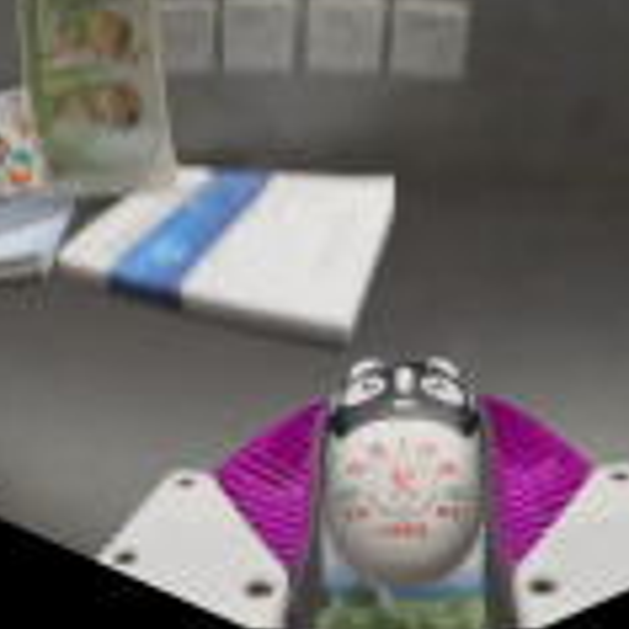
Prompt: In this picture, how far from the camera is the surface at (82,461)? Give it in centimeters. Just the number.
Response: 26.8

Prompt: In this picture, how far from the camera is the surface at (386,194)? Give it in centimeters. Just the number.
Response: 48.6

Prompt: In this picture, how far from the camera is the surface at (626,311)? Give it in centimeters. Just the number.
Response: 36.5

